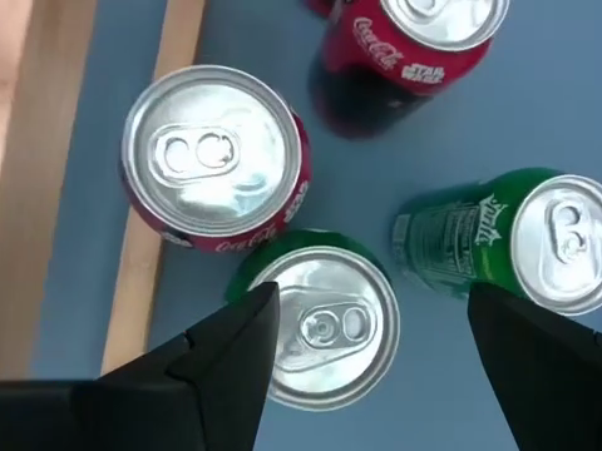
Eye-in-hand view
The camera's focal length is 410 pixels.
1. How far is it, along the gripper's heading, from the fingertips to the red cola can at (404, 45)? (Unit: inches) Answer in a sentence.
To be level with the red cola can at (404, 45), the gripper must still advance 2.6 in.
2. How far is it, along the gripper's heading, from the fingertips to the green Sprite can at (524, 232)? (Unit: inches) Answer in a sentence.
To be level with the green Sprite can at (524, 232), the gripper must still advance 1.8 in.
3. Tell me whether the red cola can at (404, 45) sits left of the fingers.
No.
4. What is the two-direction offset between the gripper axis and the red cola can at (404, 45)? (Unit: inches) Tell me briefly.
It's 0.6 in right and 2.7 in up.
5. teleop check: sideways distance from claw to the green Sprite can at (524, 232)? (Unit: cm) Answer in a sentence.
Seen from the wrist camera, the green Sprite can at (524, 232) is offset from the fingertips by 5.9 cm right.
